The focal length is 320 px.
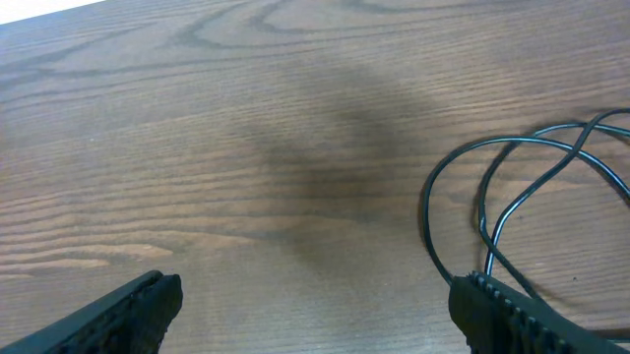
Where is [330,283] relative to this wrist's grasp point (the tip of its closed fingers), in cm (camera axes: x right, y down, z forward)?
(1.1, 5.0, 15.6)

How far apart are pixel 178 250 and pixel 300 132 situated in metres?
0.152

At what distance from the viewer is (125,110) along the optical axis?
0.345 metres

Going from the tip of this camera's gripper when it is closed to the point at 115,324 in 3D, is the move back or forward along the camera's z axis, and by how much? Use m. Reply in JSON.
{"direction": "back", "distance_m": 0.021}

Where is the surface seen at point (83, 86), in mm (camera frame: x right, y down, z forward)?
(-272, -107, 367)

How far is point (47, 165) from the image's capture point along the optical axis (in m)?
0.332

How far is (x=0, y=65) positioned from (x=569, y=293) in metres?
0.644

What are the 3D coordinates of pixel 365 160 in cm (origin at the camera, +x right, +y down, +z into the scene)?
(4.3, -1.5, 28.5)

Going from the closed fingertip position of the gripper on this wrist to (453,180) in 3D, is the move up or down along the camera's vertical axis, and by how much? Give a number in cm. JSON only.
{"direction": "up", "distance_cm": 3.1}

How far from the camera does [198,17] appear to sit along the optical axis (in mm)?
381

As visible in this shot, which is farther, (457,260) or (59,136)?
(59,136)

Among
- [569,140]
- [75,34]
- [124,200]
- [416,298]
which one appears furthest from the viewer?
[75,34]

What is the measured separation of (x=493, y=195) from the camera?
258 millimetres

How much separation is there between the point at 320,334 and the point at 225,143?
7.55 inches

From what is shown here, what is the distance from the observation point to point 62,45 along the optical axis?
0.397m

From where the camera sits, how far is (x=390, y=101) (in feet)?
0.995

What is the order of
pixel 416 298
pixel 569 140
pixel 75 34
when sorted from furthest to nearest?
1. pixel 75 34
2. pixel 569 140
3. pixel 416 298

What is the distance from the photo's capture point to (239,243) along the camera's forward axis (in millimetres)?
273

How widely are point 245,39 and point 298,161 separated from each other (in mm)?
167

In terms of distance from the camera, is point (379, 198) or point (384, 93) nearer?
point (379, 198)

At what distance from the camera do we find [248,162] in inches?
11.83

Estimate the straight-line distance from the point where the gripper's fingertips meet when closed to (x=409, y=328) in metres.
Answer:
0.171

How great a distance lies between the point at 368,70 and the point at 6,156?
0.400 metres

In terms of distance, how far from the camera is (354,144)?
29.2 cm

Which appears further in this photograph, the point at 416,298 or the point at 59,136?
the point at 59,136

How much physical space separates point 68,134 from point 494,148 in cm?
42.9

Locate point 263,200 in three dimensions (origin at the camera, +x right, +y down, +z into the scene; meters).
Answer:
(-0.048, 0.020, 0.285)
